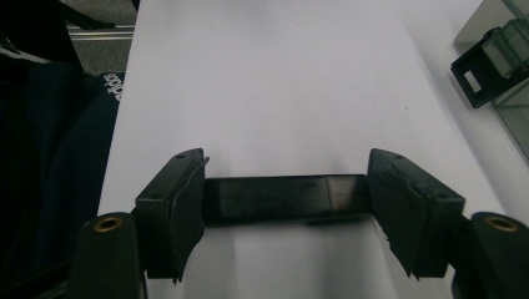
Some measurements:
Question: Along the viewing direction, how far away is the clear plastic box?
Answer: 12.2 centimetres

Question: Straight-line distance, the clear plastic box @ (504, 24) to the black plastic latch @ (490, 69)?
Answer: 2.1 centimetres

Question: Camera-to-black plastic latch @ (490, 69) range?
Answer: 12.2 centimetres

